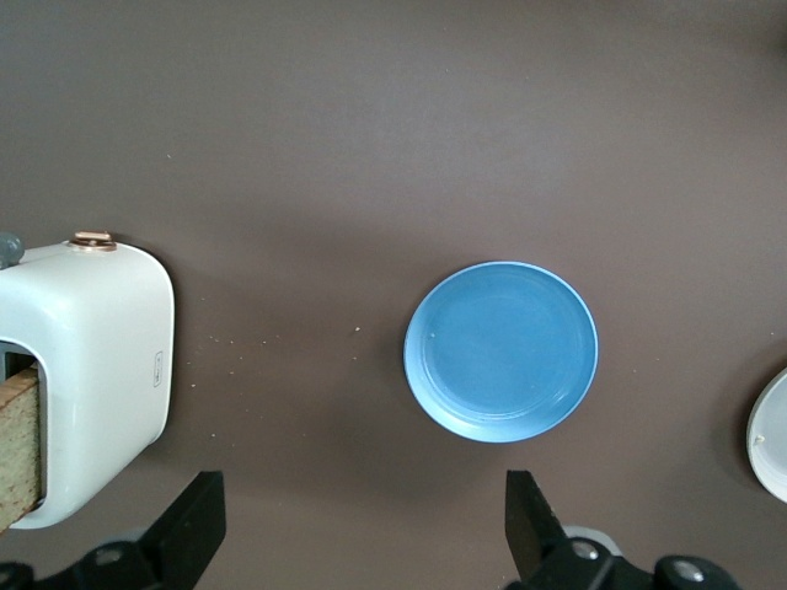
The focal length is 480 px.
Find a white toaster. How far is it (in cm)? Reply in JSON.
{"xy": [86, 301], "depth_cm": 37.3}
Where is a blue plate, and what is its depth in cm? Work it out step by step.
Location: (501, 343)
Opposite edges: (405, 352), (597, 352)
Size in pixels = 597 - 405 = 192 px
Actual size ~ 19.6 cm
Depth = focal length * actual size / size in pixels = 480 * 19.6 / 192 = 49.0 cm
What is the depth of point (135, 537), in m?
0.590
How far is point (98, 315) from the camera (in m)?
0.382
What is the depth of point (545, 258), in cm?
48.9
